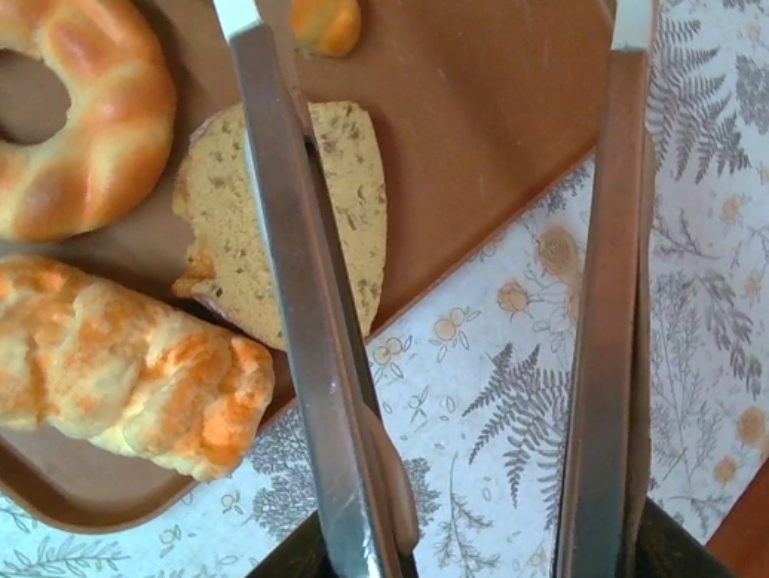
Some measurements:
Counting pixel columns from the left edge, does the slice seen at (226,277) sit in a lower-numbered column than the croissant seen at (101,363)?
No

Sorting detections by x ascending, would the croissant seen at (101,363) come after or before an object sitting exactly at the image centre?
Before

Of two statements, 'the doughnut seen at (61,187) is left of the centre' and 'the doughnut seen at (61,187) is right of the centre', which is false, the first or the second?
The second

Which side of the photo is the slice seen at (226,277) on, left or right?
Left

